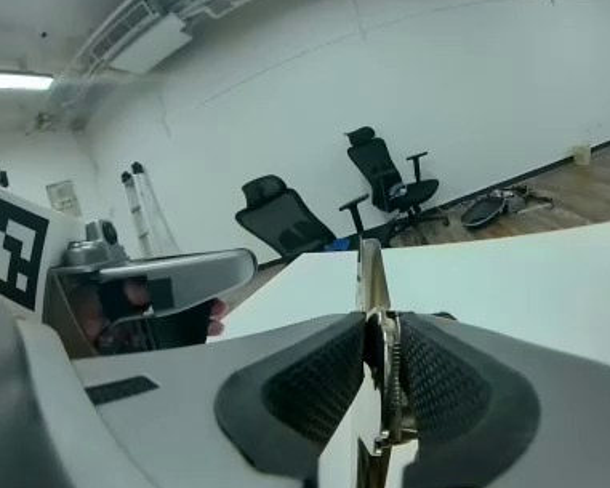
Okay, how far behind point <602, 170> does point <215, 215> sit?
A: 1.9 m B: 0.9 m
A
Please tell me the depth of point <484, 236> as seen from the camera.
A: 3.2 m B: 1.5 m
B
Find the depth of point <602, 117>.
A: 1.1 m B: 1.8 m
A
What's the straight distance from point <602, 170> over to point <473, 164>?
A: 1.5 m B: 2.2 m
A
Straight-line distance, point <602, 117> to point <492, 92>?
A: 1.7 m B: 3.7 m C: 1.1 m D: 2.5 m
A
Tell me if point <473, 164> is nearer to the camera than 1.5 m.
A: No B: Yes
A
